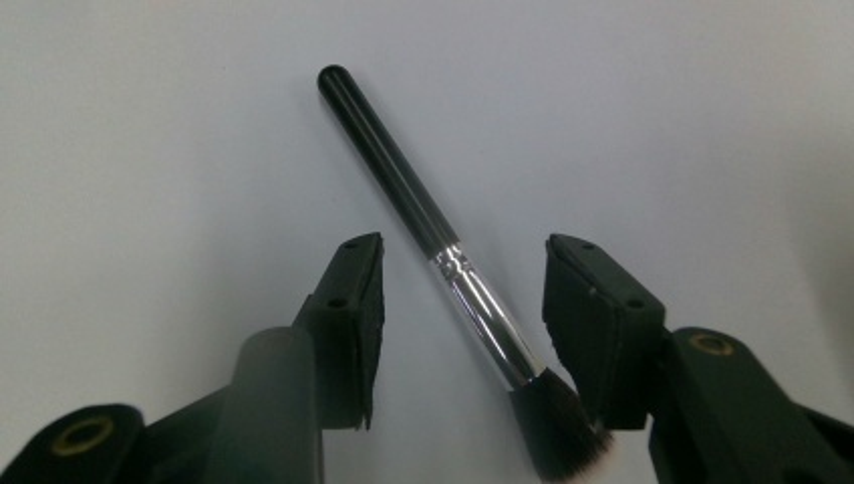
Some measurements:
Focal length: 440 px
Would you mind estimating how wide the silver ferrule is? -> Around 0.011 metres, I'd say.
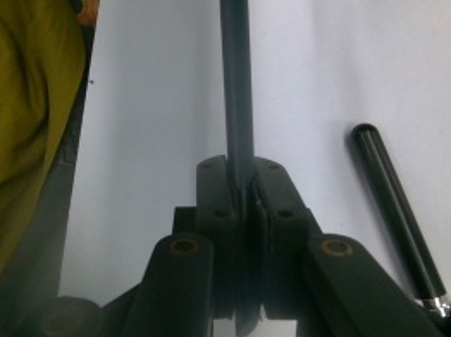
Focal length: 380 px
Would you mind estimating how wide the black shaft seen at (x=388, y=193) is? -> Around 0.011 metres, I'd say.
